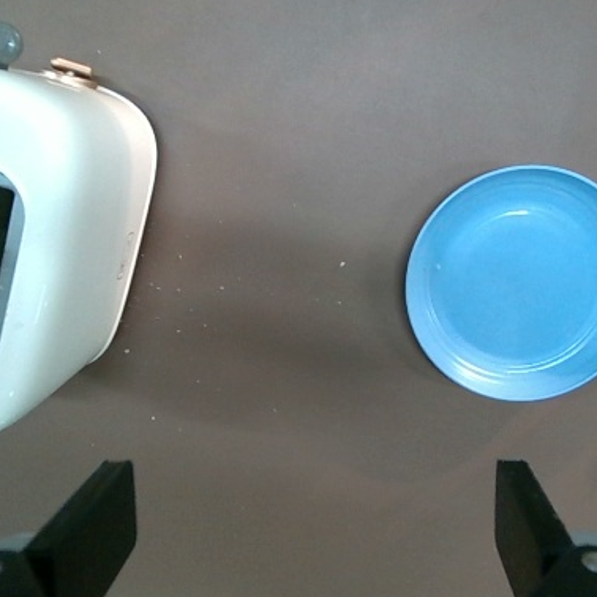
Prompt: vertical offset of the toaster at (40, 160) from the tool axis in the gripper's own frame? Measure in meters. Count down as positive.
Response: -0.092

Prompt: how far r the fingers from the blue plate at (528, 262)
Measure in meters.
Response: 0.391

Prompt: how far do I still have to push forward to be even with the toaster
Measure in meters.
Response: 0.183

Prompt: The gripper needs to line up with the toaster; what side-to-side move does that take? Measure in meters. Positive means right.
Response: -0.166

